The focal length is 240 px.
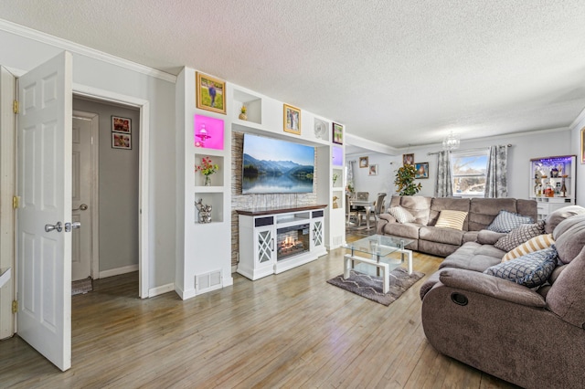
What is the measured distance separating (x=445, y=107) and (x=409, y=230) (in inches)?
83.2

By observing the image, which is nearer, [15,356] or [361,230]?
[15,356]

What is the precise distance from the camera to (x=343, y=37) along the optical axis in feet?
6.45

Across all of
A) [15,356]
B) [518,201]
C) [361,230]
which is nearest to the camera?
[15,356]

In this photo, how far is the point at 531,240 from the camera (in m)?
2.21

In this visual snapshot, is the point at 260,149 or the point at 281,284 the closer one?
the point at 281,284

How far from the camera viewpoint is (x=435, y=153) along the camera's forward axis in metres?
6.75

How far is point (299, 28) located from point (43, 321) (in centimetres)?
281

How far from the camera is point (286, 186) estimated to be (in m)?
3.82

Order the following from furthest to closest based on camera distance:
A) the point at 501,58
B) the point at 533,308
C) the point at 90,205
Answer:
the point at 90,205 → the point at 501,58 → the point at 533,308

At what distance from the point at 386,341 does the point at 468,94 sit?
3233mm

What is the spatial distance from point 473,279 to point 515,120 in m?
4.61

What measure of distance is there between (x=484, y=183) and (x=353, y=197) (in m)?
3.49

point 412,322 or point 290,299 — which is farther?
point 290,299

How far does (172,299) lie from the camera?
8.08ft

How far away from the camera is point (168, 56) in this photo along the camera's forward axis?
7.46 ft

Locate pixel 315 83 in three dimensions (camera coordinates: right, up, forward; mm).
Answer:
(279, 1330, 2846)

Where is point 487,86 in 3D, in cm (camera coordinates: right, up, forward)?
(238, 132, 290)

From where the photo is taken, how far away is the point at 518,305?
135 centimetres

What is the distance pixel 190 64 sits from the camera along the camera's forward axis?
2432 millimetres

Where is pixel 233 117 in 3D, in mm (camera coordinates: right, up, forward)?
(-732, 959, 2951)

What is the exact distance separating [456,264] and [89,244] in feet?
13.9

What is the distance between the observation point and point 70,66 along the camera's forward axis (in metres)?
1.55
